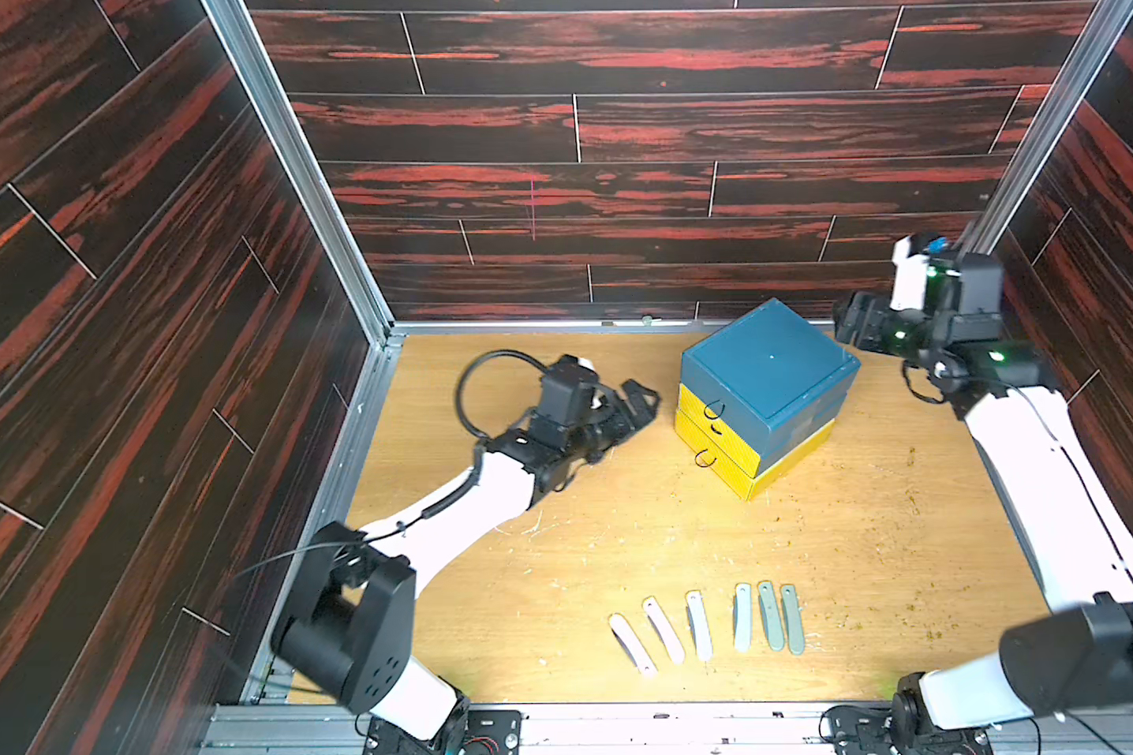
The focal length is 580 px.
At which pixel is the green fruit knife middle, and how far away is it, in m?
(768, 607), 0.858 m
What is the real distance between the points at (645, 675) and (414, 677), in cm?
36.0
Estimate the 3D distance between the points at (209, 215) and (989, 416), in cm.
94.7
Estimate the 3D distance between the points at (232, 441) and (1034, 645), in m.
0.959
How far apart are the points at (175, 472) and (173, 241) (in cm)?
28.5
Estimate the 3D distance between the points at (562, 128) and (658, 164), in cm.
16.5
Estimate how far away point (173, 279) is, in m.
0.708
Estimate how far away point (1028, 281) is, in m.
0.973
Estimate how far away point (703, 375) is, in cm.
85.8
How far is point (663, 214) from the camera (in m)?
1.039
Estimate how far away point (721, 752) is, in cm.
74.9
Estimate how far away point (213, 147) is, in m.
0.775
